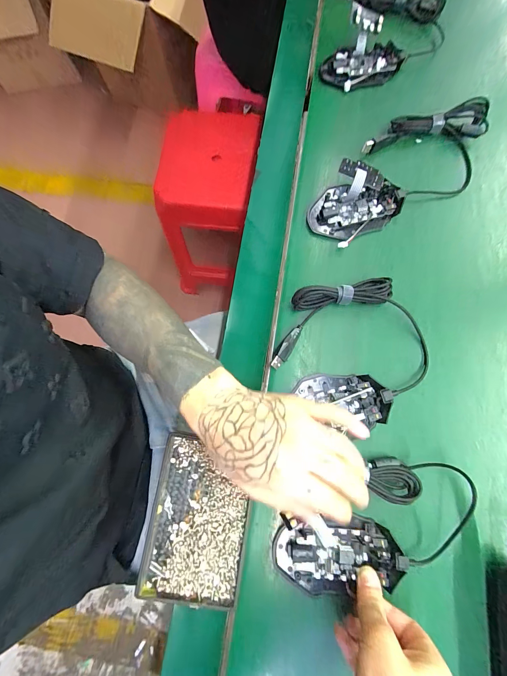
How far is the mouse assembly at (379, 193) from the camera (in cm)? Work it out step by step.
Edges: (307, 213), (488, 127)
Actual size ≈ 25.2 cm
Size in pixels = √((488 − 307)² + (213 − 127)²) = 200 px
Focal length ≈ 280 px
Distance = focal length × actual size ÷ size in pixels = 280 × 25.2 ÷ 200 = 35.3 cm
